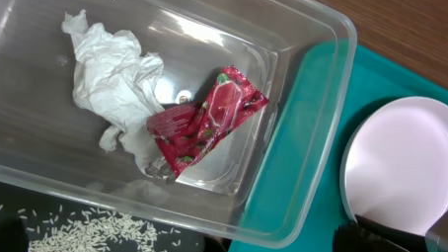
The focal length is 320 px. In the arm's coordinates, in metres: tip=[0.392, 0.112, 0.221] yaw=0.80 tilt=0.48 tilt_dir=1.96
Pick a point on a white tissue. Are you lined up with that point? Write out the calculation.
White tissue: at (115, 77)
Going straight down, the gripper lands at: (134, 153)
Error right in the image: about -0.017 m
Error up in the image: about 0.066 m
Image right, in the arm's axes = (cos(yaw), sin(yaw)) = (cos(0.80), sin(0.80)) = (0.697, 0.717)
Image up, in the arm's axes = (-sin(yaw), cos(yaw)) = (-0.717, 0.697)
Move = error right * image right + error up * image up = -0.017 * (0.697, 0.717) + 0.066 * (-0.717, 0.697) = (-0.059, 0.034) m
New position = tip + move = (0.392, 0.112) + (-0.059, 0.034) = (0.333, 0.146) m
Distance to move = sqrt((-0.059)^2 + 0.034^2) = 0.068 m
Lined up (within 0.02 m)? 0.068 >= 0.02, so no
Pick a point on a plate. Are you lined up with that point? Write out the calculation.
Plate: at (411, 160)
Going straight down, the gripper lands at: (134, 153)
Error right in the image: about 0.326 m
Error up in the image: about -0.013 m
Image right, in the arm's axes = (cos(yaw), sin(yaw)) = (cos(0.80), sin(0.80)) = (0.697, 0.717)
Image up, in the arm's axes = (-sin(yaw), cos(yaw)) = (-0.717, 0.697)
Move = error right * image right + error up * image up = 0.326 * (0.697, 0.717) + (-0.013) * (-0.717, 0.697) = (0.237, 0.225) m
New position = tip + move = (0.392, 0.112) + (0.237, 0.225) = (0.629, 0.337) m
Distance to move = sqrt(0.237^2 + 0.225^2) = 0.327 m
Lined up (within 0.02 m)? 0.327 >= 0.02, so no
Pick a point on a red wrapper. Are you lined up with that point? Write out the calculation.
Red wrapper: at (190, 126)
Going straight down, the gripper lands at: (134, 153)
Error right in the image: about 0.050 m
Error up in the image: about 0.026 m
Image right, in the arm's axes = (cos(yaw), sin(yaw)) = (cos(0.80), sin(0.80)) = (0.697, 0.717)
Image up, in the arm's axes = (-sin(yaw), cos(yaw)) = (-0.717, 0.697)
Move = error right * image right + error up * image up = 0.050 * (0.697, 0.717) + 0.026 * (-0.717, 0.697) = (0.016, 0.054) m
New position = tip + move = (0.392, 0.112) + (0.016, 0.054) = (0.408, 0.166) m
Distance to move = sqrt(0.016^2 + 0.054^2) = 0.056 m
Lined up (within 0.02 m)? 0.056 >= 0.02, so no
